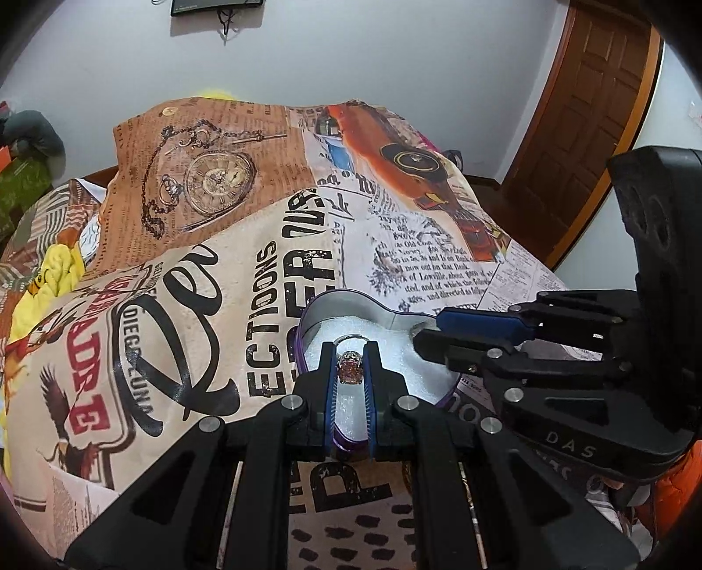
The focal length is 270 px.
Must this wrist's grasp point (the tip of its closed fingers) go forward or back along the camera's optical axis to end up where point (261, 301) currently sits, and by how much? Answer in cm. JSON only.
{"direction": "forward", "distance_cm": 5.7}

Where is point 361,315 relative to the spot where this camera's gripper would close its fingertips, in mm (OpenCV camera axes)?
(6, -13, 45)

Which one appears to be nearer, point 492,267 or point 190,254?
point 190,254

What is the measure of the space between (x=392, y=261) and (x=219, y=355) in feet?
0.538

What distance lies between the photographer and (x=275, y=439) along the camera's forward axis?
0.197 feet

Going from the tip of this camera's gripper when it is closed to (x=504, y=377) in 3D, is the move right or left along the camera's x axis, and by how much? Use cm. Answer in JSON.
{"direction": "right", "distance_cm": 6.1}

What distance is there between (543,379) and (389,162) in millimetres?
563

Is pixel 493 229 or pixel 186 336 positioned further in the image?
pixel 493 229

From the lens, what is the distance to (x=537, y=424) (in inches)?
2.43

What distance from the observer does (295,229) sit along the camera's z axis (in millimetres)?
241

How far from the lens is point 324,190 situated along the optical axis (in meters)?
0.322

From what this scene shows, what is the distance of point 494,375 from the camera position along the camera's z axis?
0.094m

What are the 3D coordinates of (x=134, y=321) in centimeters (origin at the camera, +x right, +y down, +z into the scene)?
(-15.9, 2.8, 14.7)

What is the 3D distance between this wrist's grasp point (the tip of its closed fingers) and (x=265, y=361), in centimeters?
6.5

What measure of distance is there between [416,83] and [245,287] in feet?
4.956

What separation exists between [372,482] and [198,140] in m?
0.529

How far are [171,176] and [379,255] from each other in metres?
0.368

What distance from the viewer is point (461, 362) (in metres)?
0.112

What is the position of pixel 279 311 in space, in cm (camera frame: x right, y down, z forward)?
(-5.0, 2.0, 17.9)

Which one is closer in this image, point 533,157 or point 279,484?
point 279,484

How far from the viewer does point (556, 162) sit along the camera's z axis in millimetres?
1318

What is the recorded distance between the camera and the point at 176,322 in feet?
0.550

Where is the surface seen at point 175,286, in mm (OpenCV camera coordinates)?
(-143, 3, 186)

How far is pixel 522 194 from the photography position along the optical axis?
1.675 m

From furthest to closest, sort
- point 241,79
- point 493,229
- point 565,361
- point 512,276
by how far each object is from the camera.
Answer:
point 241,79 > point 493,229 > point 512,276 > point 565,361

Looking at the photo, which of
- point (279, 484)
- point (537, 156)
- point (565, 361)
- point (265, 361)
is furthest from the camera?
point (537, 156)

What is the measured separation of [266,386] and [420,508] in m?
0.129
